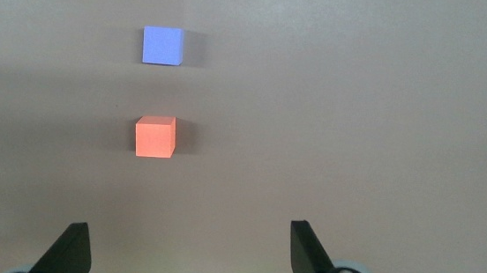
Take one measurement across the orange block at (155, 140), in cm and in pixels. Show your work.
Actual size ≈ 7.3 cm
Opposite edges: (155, 116), (155, 157)
Size in the image = 157 - 116 = 41 px
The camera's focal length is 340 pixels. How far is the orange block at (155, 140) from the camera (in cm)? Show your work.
Distance from the camera = focal length * actual size / size in the image = 340 * 7.3 / 41 = 60.5 cm
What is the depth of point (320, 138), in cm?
65.2
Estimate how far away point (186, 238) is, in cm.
70.8
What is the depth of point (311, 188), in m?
0.67
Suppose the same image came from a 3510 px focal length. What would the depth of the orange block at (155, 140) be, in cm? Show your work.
Distance from the camera = focal length * actual size / size in the image = 3510 * 7.3 / 41 = 625.0 cm
